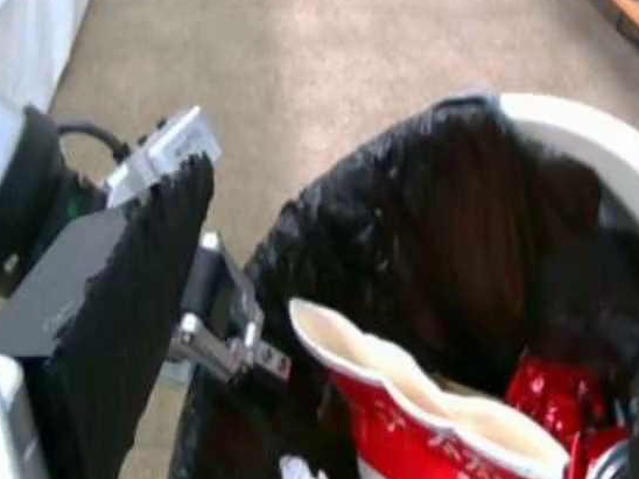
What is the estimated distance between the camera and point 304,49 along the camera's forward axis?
131.2 cm

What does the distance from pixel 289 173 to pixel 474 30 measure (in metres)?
0.689

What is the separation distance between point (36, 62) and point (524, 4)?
124.0cm

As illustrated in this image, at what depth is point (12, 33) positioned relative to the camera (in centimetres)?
96.8

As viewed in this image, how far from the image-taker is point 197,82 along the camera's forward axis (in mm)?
1195

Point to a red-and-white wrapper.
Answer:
[439,446]

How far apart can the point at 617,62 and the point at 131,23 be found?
1210mm

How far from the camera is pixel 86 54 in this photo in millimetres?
1223

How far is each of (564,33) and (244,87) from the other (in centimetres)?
89.7

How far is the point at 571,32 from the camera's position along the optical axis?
148.6cm

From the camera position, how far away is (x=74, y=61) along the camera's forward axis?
3.941ft

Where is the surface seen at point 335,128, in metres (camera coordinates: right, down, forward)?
(0.035, -0.167, 1.133)

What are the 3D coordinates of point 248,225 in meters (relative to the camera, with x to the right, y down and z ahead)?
(-0.111, -0.018, 0.955)

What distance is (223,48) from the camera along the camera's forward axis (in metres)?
1.287

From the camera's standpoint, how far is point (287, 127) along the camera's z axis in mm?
1128

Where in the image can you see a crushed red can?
[562,413]
